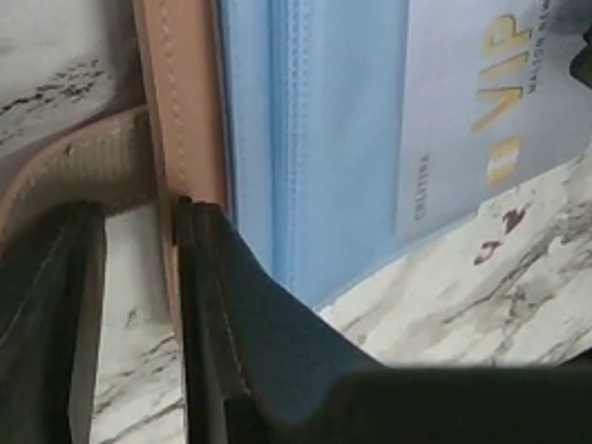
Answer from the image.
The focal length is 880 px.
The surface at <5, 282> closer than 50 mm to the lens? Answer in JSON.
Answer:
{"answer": false}
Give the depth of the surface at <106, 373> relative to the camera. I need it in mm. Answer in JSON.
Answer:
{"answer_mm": 181}
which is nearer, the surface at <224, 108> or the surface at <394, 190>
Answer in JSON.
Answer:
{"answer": "surface at <224, 108>"}
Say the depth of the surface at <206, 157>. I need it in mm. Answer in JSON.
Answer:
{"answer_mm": 148}
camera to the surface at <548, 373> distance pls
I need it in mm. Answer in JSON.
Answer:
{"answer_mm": 37}
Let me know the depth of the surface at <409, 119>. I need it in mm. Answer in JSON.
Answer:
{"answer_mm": 166}
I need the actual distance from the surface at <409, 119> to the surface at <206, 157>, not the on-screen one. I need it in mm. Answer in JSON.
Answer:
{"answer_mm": 41}
